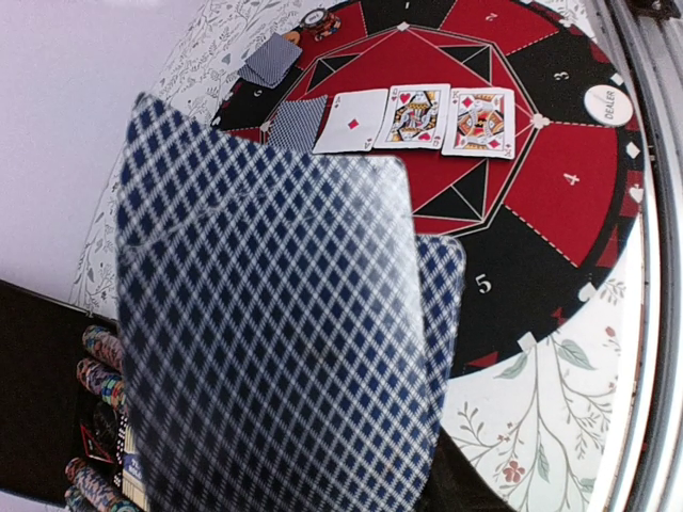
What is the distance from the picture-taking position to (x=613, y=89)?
0.245 metres

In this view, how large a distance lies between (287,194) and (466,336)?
0.224 meters

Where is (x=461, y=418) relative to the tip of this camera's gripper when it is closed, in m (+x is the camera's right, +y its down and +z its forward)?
(0.088, 0.068, 0.138)

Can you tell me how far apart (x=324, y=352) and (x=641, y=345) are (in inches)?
10.31

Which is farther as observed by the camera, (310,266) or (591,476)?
(591,476)

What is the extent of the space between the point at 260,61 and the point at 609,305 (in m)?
0.481

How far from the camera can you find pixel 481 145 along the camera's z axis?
0.283 metres

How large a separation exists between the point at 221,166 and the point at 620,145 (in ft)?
1.057

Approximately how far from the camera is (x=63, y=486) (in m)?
0.324

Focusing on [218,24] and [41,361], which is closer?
[41,361]

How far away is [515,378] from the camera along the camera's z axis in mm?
226

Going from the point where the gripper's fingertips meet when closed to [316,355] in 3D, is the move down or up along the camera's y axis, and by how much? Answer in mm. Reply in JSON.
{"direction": "up", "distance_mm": 34}

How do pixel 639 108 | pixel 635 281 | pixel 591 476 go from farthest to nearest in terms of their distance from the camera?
pixel 639 108, pixel 635 281, pixel 591 476

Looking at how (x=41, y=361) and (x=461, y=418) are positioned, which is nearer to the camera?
(x=461, y=418)

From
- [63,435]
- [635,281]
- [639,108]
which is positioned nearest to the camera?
[635,281]

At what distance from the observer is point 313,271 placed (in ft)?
0.204

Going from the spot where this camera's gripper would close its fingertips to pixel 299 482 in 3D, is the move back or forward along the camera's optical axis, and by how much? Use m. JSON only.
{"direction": "back", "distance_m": 0.037}

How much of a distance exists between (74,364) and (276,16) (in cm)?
58.0

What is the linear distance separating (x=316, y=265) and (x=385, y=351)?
0.021 m

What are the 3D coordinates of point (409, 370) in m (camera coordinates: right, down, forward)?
(0.014, 0.023, 0.067)

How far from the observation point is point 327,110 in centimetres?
36.7

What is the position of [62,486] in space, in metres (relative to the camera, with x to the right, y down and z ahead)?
(-0.378, 0.323, 0.324)

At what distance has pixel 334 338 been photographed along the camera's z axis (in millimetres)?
62

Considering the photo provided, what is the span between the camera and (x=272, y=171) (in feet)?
0.202

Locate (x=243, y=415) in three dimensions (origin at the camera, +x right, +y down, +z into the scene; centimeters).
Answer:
(-1.5, 2.7, 5.3)

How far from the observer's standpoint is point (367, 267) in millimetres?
66

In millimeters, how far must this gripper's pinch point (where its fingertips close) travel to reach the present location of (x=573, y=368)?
204
